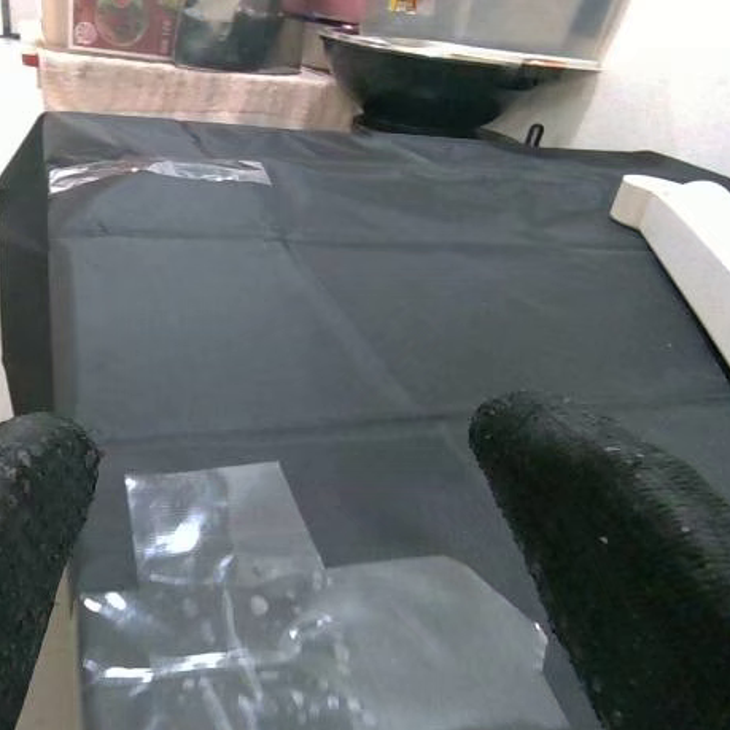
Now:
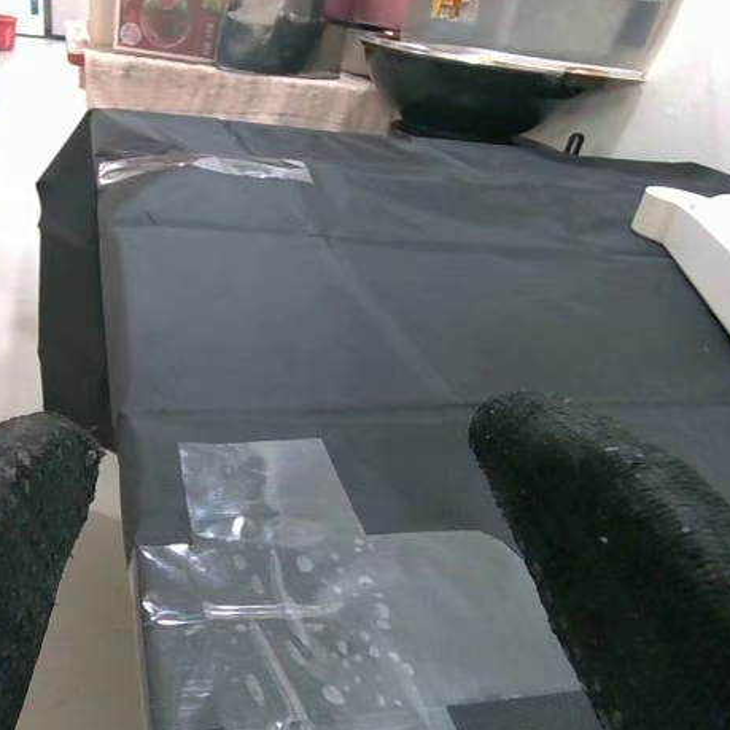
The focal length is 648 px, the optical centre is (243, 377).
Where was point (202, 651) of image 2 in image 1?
[147, 714]
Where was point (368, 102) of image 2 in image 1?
[329, 97]
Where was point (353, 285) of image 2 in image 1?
[313, 292]
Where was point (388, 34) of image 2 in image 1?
[347, 28]
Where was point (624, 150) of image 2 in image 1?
[583, 140]
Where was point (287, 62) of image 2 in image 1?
[246, 59]
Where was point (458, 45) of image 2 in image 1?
[416, 38]
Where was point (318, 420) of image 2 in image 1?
[276, 442]
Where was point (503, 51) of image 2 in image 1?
[461, 44]
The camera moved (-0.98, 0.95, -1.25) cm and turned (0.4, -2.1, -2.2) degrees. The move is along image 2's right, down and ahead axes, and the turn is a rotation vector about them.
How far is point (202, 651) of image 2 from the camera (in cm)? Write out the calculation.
Match in image 1: (147, 714)
Lens distortion: small
With the camera's turn undone = (147, 714) rotated by (-0.4, 2.1, 2.2) degrees = (158, 715)
Shift in y = 715 - 651 = 64 px
Pixels from centre = 715 - 377 = 338 px
Depth = (focal length * move down - pixels from centre * move ahead) / shift = (648 * 0.95 - 338 * (-1.25)) / 64 = (615.6 - (-422.5)) / 64 = 1038.1 / 64 = 16.2 cm
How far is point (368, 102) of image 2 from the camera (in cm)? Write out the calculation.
Match in image 1: (329, 97)
Lens distortion: small
With the camera's turn undone = (329, 97) rotated by (-0.4, 2.1, 2.2) degrees = (364, 105)
Shift in x = 364 - 368 = -4 px, too small to triangulate
Depth by eye ≈ 122.2 cm
